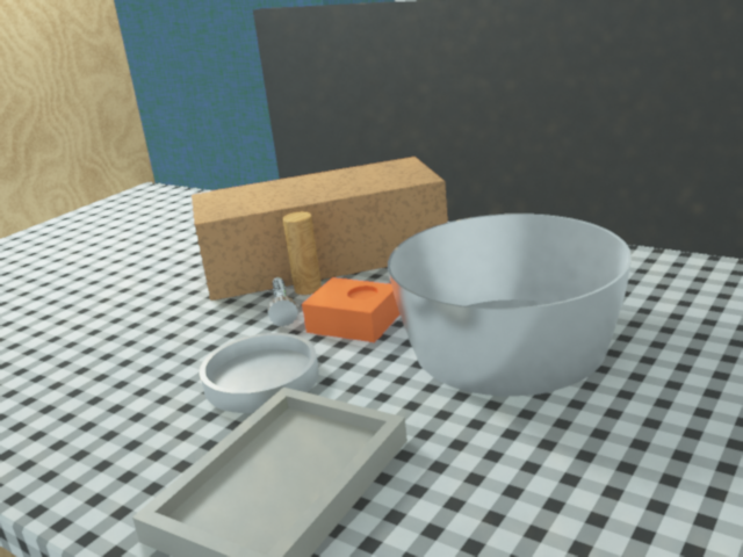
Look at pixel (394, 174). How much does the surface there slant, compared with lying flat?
About 0°
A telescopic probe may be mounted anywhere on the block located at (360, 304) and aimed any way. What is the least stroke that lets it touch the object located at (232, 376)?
About 3.0 cm
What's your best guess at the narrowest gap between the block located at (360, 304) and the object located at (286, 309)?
About 1.3 cm
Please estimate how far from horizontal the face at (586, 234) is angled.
About 83°
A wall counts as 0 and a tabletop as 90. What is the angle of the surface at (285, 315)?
About 0°
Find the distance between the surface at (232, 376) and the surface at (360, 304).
About 11.0 cm
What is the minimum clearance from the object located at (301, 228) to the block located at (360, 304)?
About 3.4 cm
